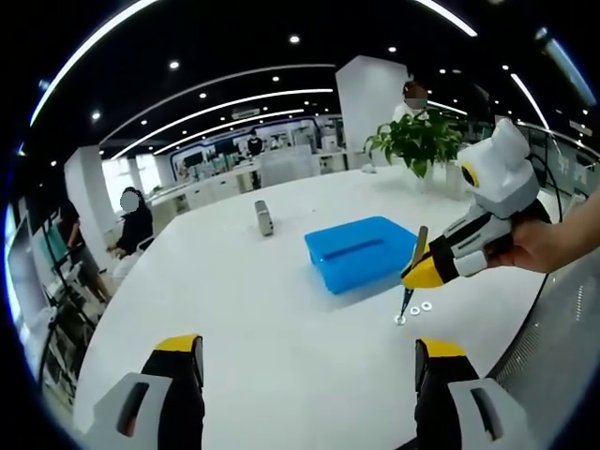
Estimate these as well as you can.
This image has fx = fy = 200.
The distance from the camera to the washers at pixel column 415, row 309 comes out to 24 centimetres.
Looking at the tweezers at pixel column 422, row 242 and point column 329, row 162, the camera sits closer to the tweezers at pixel column 422, row 242.
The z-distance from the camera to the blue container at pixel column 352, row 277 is 29 centimetres.
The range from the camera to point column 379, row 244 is 39 centimetres.
